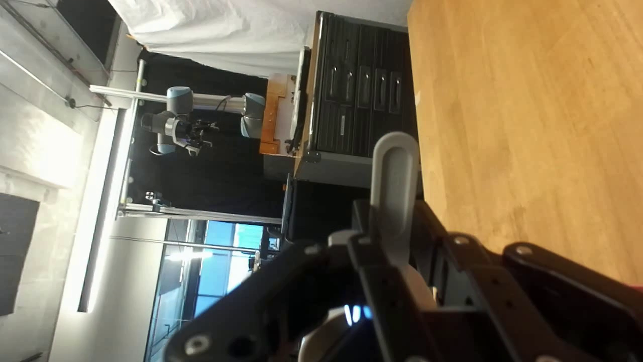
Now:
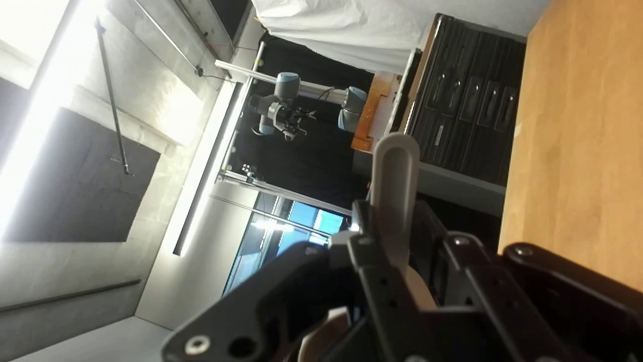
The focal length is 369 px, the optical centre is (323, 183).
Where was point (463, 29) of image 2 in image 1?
[344, 23]
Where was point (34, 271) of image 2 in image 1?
out of view
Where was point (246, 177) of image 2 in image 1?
[151, 206]
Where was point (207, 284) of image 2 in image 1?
[126, 335]
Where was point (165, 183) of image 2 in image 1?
[52, 235]
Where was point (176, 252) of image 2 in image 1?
[81, 309]
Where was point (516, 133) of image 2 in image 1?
[416, 102]
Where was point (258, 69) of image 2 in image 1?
[142, 89]
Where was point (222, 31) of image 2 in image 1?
[90, 56]
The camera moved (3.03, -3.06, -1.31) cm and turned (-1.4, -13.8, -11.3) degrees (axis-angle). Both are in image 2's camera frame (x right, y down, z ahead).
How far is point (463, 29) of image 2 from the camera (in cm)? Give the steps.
In image 1: (344, 23)
Lens distortion: small
With the camera's turn undone = (344, 23) rotated by (1.4, 13.8, 11.3) degrees = (471, 20)
Shift in y = 20 - 29 = -9 px, too small to triangulate
Estimated depth ≈ 161.9 cm
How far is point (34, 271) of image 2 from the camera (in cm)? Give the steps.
In image 1: out of view, so can't triangulate
Estimated depth ≈ 310.8 cm
